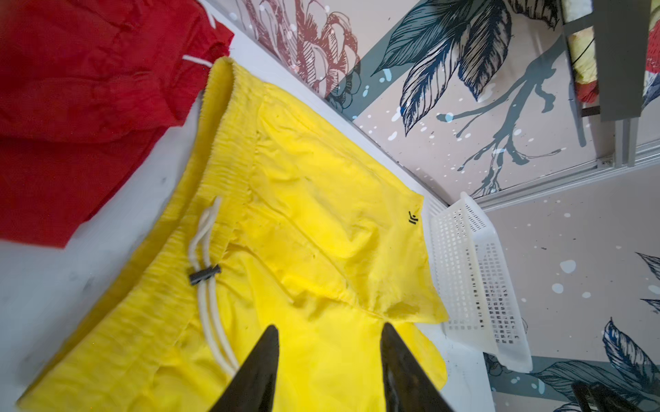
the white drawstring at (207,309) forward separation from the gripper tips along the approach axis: 6.8 centimetres.
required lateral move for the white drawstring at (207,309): Left.
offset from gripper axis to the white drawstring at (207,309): Left by 9.4 centimetres, down by 6.7 centimetres.
